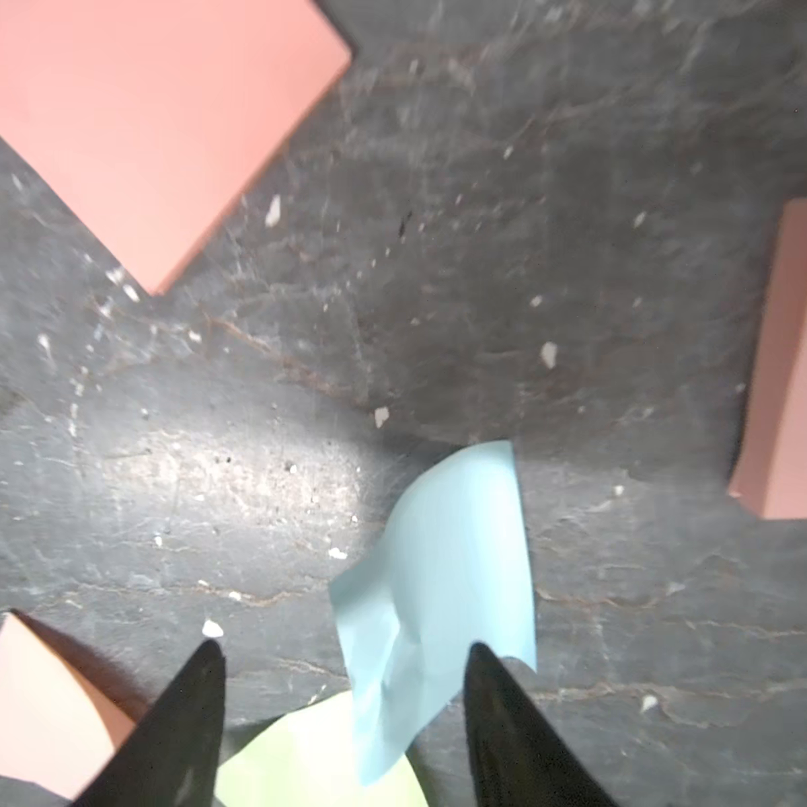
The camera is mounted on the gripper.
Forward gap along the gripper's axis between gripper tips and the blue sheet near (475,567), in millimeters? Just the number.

44

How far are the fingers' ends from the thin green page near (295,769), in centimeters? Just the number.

12.3

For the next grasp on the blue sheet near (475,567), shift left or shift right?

right

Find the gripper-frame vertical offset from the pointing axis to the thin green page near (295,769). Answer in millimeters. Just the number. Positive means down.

115

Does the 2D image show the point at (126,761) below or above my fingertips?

below

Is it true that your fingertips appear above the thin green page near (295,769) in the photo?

yes

